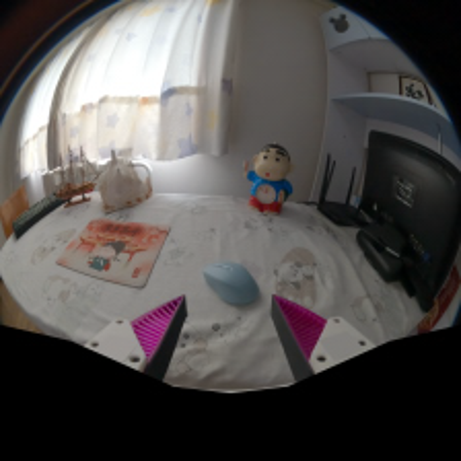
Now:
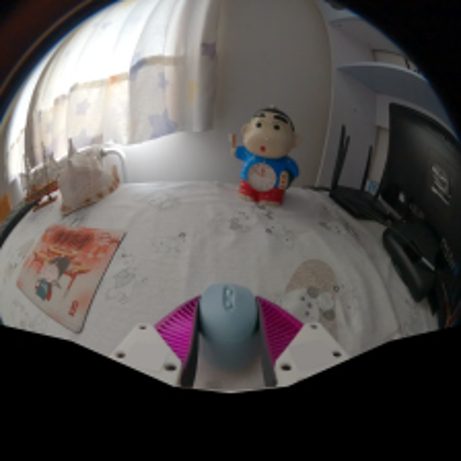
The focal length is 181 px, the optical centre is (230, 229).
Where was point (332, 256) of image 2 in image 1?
[313, 246]
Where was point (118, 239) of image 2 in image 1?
[166, 231]
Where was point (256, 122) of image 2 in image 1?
[263, 155]
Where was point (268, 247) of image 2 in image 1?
[269, 239]
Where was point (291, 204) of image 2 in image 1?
[286, 214]
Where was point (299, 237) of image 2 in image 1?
[290, 235]
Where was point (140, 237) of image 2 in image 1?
[183, 230]
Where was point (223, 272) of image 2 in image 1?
[242, 251]
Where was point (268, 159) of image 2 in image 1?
[271, 181]
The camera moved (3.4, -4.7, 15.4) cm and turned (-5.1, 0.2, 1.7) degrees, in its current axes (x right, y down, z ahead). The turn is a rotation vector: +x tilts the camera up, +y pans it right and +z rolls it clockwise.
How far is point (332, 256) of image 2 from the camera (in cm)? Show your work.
In image 1: (313, 246)
Lens distortion: too large to triangulate
Estimated depth ≈ 27.7 cm
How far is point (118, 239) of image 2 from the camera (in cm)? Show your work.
In image 1: (166, 231)
Lens distortion: too large to triangulate
Estimated depth ≈ 26.9 cm
